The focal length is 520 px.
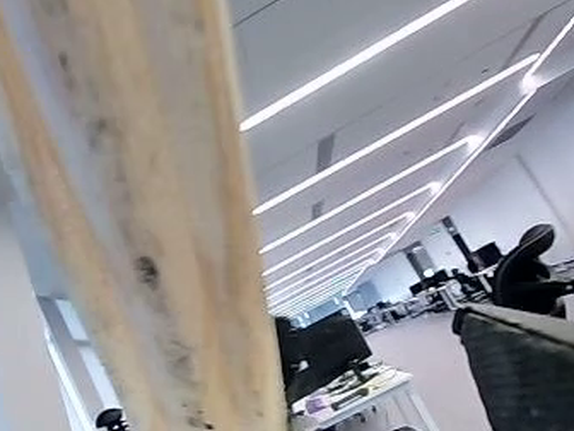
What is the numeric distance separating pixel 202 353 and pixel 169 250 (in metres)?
0.026

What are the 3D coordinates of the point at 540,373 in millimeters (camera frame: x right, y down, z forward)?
(35, 22, 75)

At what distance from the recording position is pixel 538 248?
88.4 cm

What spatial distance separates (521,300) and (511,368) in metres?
0.870

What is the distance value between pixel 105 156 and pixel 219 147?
0.019m

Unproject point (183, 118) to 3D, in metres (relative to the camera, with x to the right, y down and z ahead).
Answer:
(-0.017, -0.015, 0.084)

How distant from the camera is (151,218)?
0.089m

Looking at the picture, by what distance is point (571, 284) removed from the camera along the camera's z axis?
890 mm

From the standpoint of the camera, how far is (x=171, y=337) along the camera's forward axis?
0.333 feet

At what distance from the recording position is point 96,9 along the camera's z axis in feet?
0.242

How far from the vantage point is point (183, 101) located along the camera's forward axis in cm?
8.3

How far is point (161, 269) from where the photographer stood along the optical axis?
9.3 centimetres

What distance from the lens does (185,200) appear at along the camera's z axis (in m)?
0.089

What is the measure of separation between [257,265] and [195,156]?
0.085ft

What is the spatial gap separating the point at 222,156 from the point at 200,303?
30 millimetres

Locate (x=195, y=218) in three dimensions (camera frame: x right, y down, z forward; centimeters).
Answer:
(-1.6, 0.0, 9.1)

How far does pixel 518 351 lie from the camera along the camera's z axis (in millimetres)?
80
